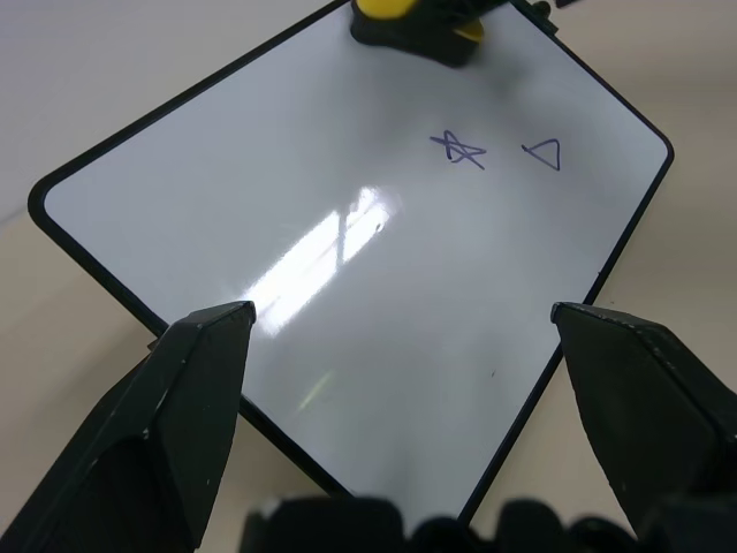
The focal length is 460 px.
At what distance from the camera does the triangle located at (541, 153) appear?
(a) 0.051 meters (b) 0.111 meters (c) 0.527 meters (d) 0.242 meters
d
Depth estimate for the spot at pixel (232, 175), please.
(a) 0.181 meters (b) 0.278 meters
a
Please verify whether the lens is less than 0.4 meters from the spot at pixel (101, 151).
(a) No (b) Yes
b
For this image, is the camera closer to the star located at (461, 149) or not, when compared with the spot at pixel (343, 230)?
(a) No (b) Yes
a
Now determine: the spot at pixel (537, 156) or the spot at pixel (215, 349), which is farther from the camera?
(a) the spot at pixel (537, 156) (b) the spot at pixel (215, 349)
a
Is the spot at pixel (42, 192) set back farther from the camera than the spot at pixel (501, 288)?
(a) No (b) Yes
a
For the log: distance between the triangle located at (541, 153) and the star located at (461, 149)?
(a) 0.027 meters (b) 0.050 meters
b
